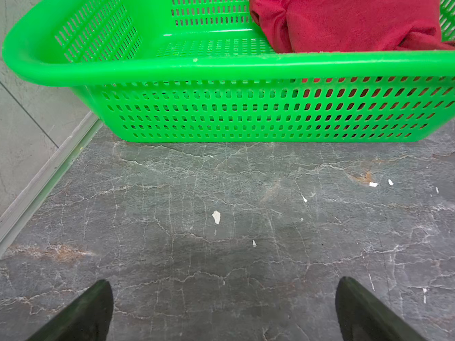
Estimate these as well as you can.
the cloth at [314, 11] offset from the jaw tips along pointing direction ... 20.7 cm
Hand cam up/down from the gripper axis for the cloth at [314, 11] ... Up
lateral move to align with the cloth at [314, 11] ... Right 9.3 cm
